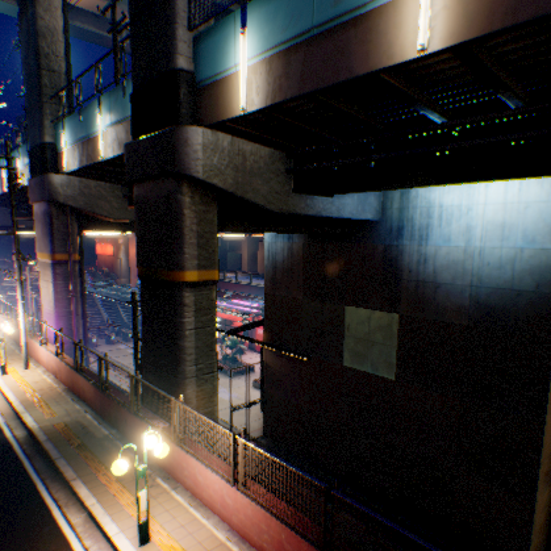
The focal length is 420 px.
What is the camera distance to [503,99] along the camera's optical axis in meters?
9.02

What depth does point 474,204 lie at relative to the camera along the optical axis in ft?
51.1

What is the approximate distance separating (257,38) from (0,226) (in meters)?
49.9

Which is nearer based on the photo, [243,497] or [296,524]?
[296,524]

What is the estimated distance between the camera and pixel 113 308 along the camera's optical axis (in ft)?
187

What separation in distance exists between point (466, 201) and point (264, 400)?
1601 cm

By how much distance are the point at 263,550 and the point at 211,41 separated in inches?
500

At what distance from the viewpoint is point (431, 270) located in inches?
665

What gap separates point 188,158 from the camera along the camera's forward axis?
40.9 ft

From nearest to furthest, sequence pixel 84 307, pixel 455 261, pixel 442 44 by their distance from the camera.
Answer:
pixel 442 44 → pixel 455 261 → pixel 84 307

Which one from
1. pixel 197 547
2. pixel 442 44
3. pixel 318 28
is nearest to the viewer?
pixel 442 44

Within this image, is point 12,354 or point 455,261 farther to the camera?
point 12,354

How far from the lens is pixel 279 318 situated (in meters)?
24.1

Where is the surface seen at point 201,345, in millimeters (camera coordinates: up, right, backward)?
(-2339, -2383, -13764)

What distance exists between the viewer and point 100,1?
33.1m

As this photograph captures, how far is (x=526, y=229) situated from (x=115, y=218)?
20.9 metres

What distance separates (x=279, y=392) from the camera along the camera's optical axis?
80.0 ft

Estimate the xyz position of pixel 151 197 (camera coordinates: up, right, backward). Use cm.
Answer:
(243, -395, -1399)

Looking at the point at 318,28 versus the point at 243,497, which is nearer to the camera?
the point at 243,497

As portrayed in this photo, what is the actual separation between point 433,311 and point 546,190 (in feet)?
19.1

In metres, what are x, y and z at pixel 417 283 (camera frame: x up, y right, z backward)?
(-0.39, 5.97, -17.39)

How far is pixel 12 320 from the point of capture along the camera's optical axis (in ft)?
83.1

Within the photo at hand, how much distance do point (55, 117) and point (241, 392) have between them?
72.1 ft
